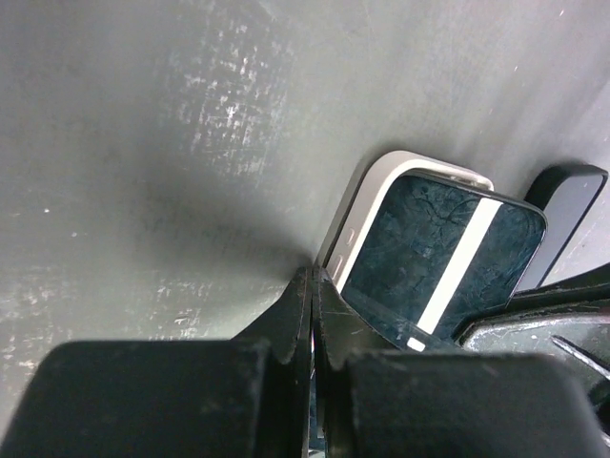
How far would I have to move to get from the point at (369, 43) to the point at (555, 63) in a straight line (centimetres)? 11.1 centimetres
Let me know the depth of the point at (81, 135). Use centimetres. 8.3 centimetres
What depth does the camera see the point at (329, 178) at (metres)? 0.131 metres
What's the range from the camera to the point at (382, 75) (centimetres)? 12.0 centimetres
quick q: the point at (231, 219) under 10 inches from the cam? Yes
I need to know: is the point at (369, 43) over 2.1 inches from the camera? Yes
